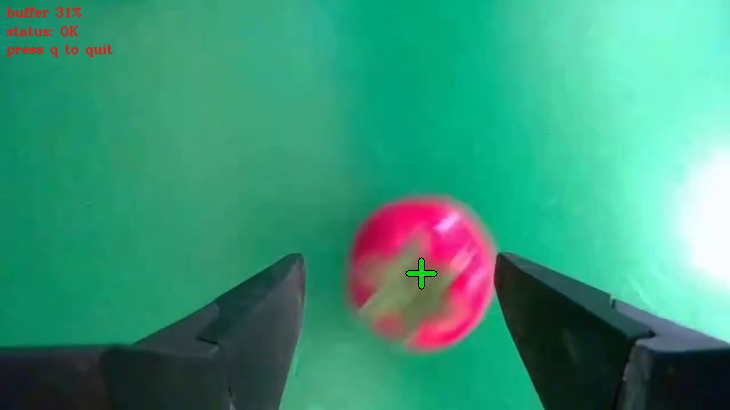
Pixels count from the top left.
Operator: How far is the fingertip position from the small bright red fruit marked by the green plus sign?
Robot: about 0.046 metres
